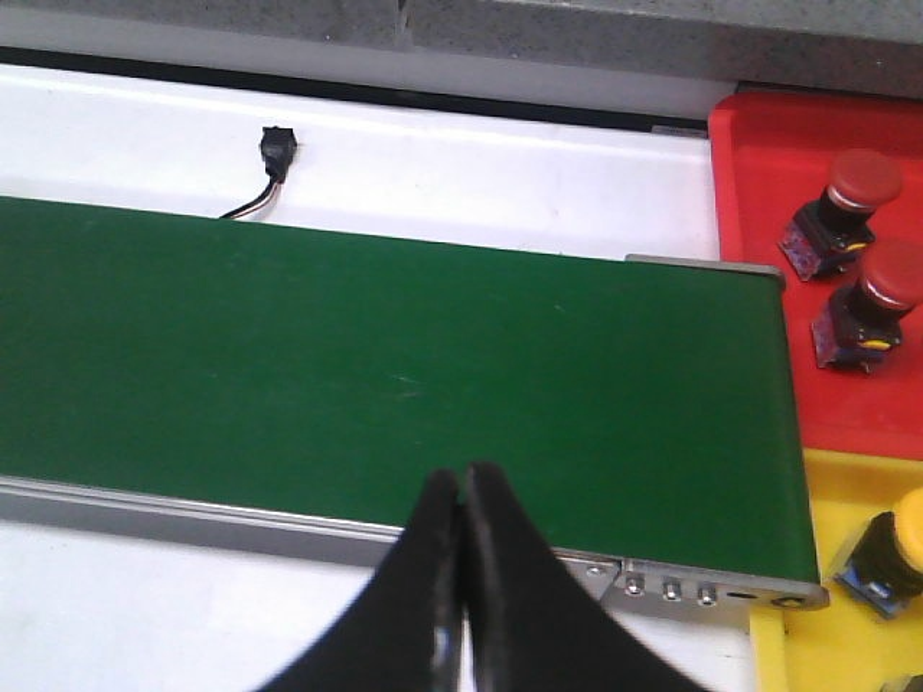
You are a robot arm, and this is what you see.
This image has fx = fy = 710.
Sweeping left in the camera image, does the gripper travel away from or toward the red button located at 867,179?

away from

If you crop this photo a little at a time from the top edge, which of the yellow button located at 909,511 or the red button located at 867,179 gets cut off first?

the red button

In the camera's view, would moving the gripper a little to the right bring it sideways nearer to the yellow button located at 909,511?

yes

